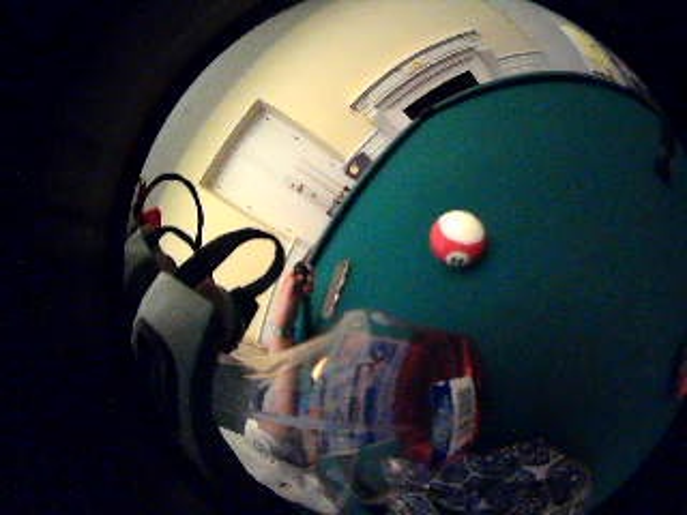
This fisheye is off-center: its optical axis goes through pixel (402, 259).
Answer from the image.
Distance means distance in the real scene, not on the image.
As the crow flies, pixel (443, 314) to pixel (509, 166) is 9.8 inches.
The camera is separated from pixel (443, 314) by 7.5 inches.
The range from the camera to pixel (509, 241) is 6.9 inches.
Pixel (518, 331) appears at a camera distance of 4.9 inches.
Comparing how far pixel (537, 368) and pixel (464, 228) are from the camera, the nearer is pixel (537, 368).
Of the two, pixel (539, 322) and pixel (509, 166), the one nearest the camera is pixel (539, 322).
